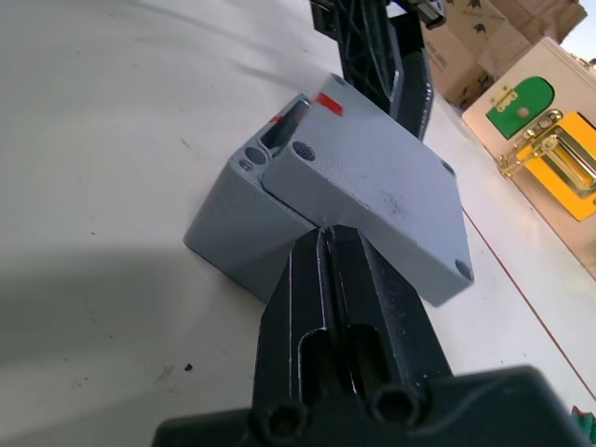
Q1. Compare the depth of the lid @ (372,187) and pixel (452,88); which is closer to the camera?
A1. In the depth comparison of the lid @ (372,187) and pixel (452,88), the closer one is the lid @ (372,187).

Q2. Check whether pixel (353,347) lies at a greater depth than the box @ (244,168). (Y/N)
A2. N.

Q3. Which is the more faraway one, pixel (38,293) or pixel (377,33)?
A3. Comparing pixel (38,293) with pixel (377,33), the object at greater depth is pixel (377,33).

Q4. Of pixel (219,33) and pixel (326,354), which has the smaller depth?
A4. Checking pixel (219,33) against pixel (326,354), the one with less depth is pixel (326,354).

